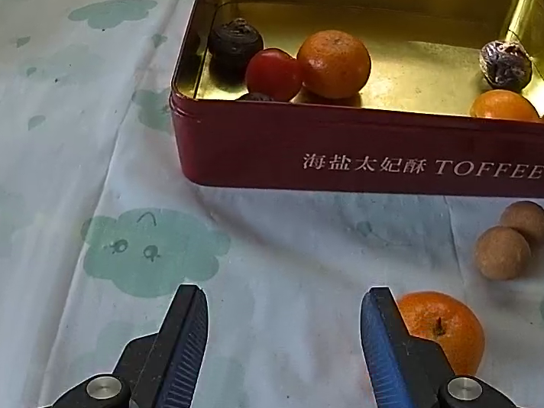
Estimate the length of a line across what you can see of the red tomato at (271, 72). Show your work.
Physical span ≈ 3.0 cm
Edge pixels: (247, 64), (301, 82)
Apparent span = √((301 - 247)² + (82 - 64)²) = 57 px
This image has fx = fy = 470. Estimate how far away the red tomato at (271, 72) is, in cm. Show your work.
Distance = focal length · physical span / apparent span = 470 · 3.0 / 57 = 24.7 cm
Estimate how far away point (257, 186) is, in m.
0.223
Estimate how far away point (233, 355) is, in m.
0.170
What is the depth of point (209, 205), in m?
0.215
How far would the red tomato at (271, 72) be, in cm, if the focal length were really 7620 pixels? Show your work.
Distance = focal length · physical span / apparent span = 7620 · 3.0 / 57 = 401.1 cm
